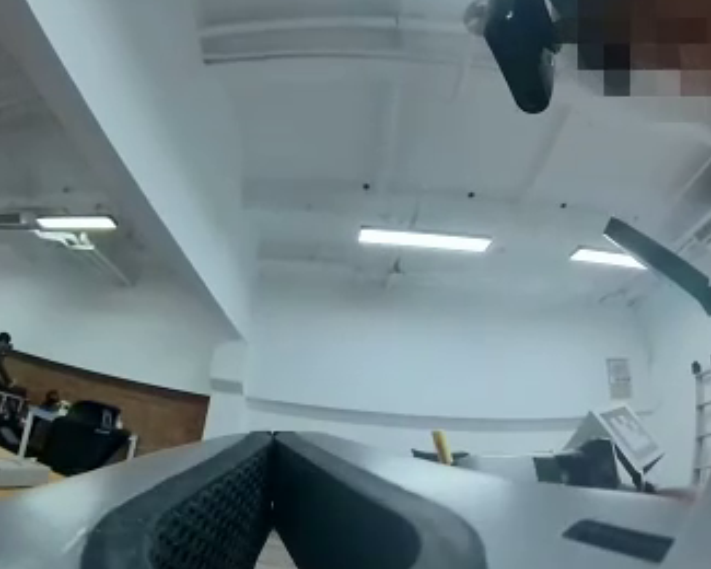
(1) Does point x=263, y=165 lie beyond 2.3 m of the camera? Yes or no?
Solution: Yes.
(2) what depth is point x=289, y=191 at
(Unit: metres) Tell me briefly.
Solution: Somewhere near 3.38 m.
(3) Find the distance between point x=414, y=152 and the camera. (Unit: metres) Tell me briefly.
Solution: About 2.96 m.
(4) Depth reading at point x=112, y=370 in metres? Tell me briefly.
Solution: Maybe 3.67 m.
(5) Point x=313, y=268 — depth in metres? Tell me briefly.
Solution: 4.14 m from the camera.
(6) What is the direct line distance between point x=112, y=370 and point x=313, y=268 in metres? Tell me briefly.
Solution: Straight line: 3.14 m.
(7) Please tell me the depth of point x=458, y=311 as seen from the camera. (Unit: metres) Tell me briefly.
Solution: About 4.50 m from the camera.
